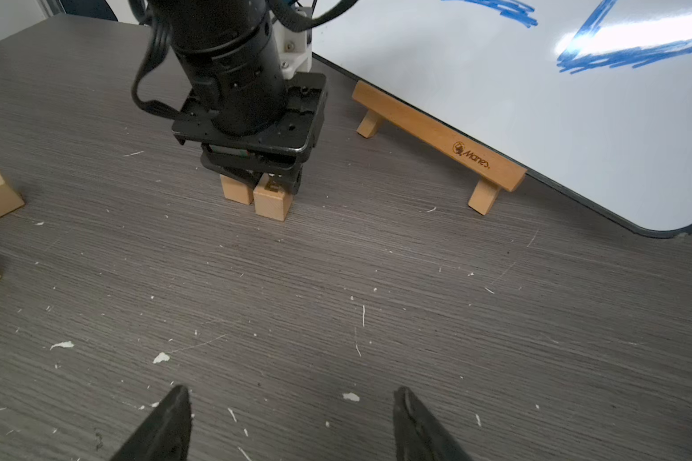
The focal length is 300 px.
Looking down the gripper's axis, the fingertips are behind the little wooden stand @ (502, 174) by nineteen centimetres.
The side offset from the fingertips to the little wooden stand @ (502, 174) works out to seventeen centimetres right.
